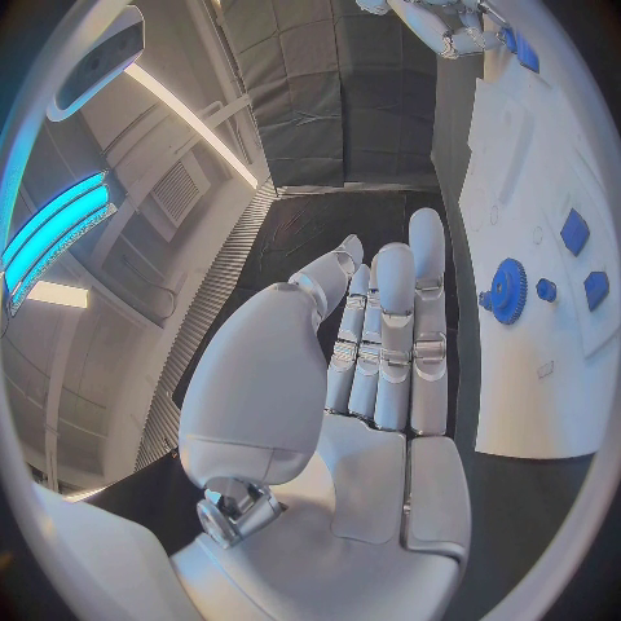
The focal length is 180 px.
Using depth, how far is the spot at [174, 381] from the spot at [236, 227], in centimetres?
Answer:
119.9
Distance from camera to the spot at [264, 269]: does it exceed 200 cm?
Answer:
No
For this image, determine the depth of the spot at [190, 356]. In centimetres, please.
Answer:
105.3
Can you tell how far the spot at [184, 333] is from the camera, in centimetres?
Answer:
117.2
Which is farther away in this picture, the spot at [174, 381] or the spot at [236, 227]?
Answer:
spot at [236, 227]
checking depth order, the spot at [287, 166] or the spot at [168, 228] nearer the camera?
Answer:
spot at [287, 166]
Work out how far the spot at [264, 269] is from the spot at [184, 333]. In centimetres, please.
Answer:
78.8
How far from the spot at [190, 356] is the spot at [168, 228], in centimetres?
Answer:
122.9
